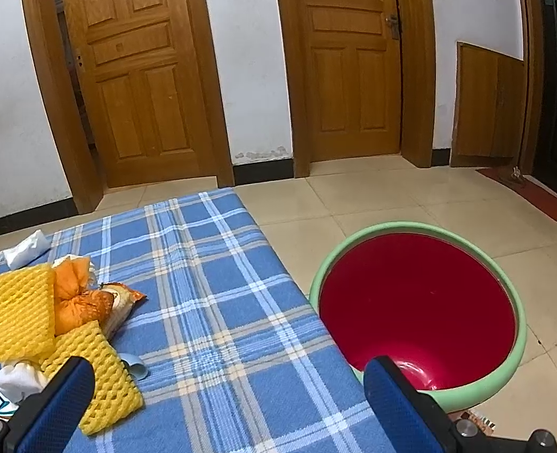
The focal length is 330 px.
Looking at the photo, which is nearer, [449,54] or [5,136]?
[5,136]

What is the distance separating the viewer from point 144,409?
18.9 cm

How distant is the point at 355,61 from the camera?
74.59 inches

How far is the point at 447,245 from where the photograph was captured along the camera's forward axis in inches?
14.99

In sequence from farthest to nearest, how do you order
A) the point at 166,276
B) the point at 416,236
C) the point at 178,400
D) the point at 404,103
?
1. the point at 404,103
2. the point at 416,236
3. the point at 166,276
4. the point at 178,400

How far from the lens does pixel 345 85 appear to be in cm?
196.3

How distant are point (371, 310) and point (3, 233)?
235.6 cm

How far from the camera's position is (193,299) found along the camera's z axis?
0.949 ft

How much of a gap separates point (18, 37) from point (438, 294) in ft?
6.922

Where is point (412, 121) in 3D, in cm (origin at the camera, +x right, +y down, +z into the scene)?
(93.7, -73.2, 205.8)

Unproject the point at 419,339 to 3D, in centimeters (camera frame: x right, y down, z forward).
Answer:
(23.2, 17.1, 46.9)

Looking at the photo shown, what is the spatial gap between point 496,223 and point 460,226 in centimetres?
26.3

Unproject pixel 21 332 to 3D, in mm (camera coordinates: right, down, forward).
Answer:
(-187, 74, 176)

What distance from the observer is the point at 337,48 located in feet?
5.996

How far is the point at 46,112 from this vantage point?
1.423 metres

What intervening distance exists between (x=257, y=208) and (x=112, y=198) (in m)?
0.988

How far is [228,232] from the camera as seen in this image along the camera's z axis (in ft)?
1.282

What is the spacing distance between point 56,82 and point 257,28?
1.133 meters

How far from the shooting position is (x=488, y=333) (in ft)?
1.075

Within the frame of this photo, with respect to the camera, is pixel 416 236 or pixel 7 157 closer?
pixel 416 236

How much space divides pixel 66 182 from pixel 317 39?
68.80 inches

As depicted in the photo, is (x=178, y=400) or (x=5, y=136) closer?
(x=178, y=400)

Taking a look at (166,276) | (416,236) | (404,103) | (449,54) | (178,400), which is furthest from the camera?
(404,103)
